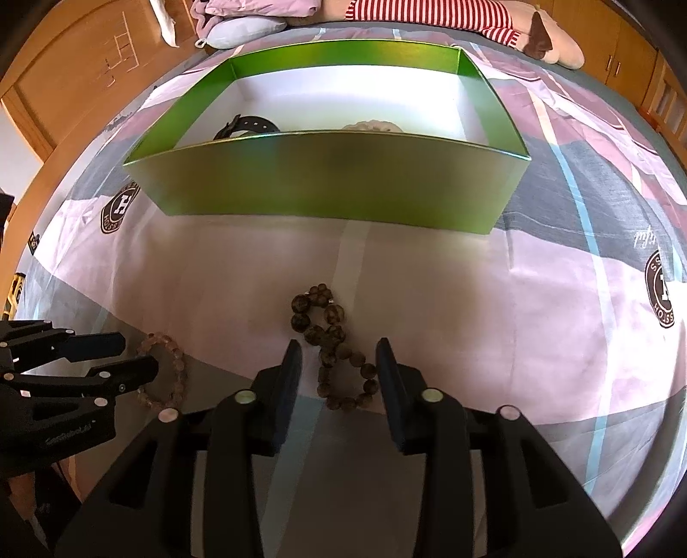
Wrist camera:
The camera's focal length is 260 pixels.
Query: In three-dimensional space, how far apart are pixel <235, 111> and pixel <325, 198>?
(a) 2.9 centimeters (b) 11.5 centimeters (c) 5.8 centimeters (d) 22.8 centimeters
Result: d
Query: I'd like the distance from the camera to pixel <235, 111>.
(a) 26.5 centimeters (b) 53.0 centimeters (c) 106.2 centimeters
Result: a
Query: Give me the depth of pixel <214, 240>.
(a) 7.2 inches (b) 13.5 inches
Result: a
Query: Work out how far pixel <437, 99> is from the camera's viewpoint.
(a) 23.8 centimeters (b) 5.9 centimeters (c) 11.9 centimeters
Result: a
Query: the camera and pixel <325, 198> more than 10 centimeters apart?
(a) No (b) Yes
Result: b
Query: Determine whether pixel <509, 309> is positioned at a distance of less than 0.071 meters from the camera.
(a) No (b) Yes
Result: a
